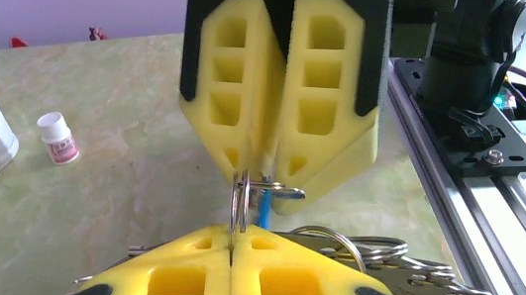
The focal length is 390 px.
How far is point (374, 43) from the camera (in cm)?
10.3
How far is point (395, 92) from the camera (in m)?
0.433
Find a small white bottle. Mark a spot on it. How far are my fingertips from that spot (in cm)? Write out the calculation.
Where the fingertips would meet: pixel (231, 221), depth ≈ 9.5 cm
Small white bottle: pixel (59, 139), depth ≈ 39.6 cm
Forward = object depth − fingertip depth = 39.6 − 9.5 = 30.1 cm
Right of the fingertips ≈ -17.2 cm
Down from the fingertips ≈ 1.1 cm
Straight-line distance = √(forward² + right² + down²) = √(30.1² + (-17.2)² + 1.1²) = 34.7 cm
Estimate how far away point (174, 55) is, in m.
0.602
